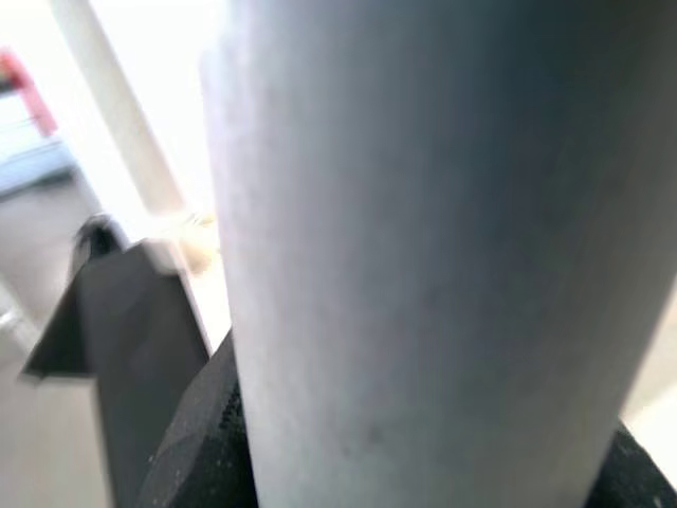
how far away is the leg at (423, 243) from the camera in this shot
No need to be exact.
Along the camera's viewing axis, the leg at (423, 243) is 4 centimeters out.
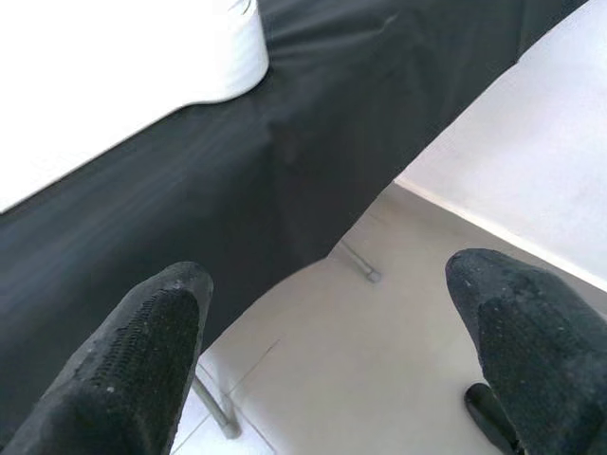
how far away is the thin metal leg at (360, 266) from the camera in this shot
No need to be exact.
Along the camera's viewing axis, the thin metal leg at (360, 266) is 95 centimeters out.
